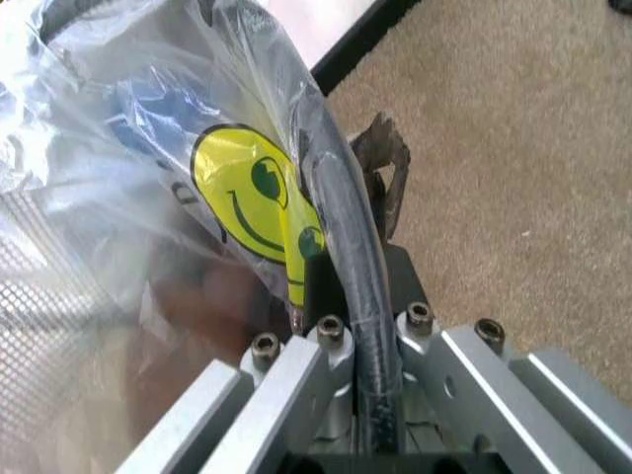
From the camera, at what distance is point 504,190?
37.7 centimetres

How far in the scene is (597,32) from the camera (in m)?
0.361

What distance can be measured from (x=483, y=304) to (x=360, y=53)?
1.059ft

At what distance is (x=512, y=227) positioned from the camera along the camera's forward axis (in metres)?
0.366

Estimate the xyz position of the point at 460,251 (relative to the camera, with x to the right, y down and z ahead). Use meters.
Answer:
(0.178, 0.010, 0.386)

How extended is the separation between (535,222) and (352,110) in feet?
0.886

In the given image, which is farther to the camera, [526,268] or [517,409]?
[526,268]

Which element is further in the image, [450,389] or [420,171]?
[420,171]

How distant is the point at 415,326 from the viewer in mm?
91

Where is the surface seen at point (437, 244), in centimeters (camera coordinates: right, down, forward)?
(15.6, 0.4, 40.0)

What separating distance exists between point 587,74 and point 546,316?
0.698 ft

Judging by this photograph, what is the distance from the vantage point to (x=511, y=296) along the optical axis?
0.353 meters

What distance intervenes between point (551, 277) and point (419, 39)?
294 mm

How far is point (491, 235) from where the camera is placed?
14.74 inches

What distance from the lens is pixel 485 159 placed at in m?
0.393

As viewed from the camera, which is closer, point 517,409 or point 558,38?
point 517,409

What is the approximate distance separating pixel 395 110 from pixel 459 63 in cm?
9.3

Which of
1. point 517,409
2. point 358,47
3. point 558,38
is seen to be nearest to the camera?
point 517,409

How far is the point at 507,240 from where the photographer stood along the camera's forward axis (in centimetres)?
36.6

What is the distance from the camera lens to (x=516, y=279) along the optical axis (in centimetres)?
35.4

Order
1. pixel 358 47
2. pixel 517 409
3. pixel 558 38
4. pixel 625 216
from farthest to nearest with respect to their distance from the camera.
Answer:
pixel 358 47
pixel 558 38
pixel 625 216
pixel 517 409

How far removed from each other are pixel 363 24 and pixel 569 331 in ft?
1.261

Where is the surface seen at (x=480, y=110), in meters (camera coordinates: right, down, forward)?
(0.214, -0.124, 0.407)
